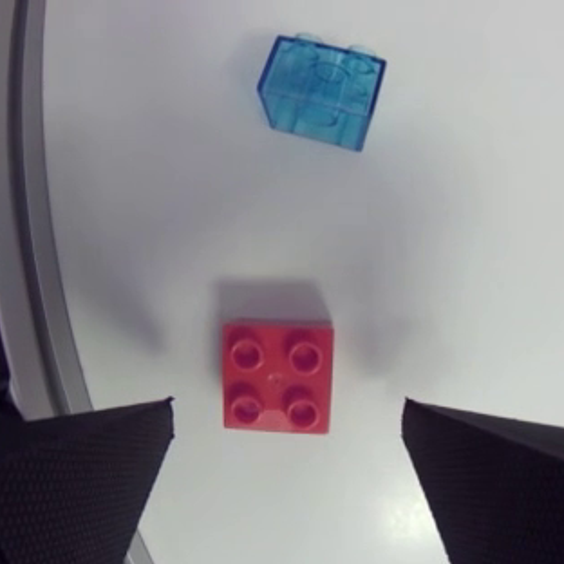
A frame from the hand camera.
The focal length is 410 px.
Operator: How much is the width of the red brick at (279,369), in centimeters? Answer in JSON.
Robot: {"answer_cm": 3.2}
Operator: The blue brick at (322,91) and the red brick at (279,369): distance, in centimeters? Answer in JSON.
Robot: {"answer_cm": 7.8}
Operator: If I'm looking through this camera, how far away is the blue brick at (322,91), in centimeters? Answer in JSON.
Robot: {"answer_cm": 9.8}
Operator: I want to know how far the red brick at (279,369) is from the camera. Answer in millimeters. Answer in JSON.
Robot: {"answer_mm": 115}
